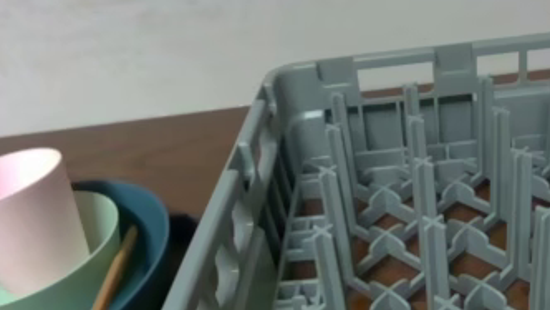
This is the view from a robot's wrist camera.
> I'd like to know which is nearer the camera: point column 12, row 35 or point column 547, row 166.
point column 547, row 166
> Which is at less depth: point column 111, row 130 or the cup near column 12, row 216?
cup near column 12, row 216
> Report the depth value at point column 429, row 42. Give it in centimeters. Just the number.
56
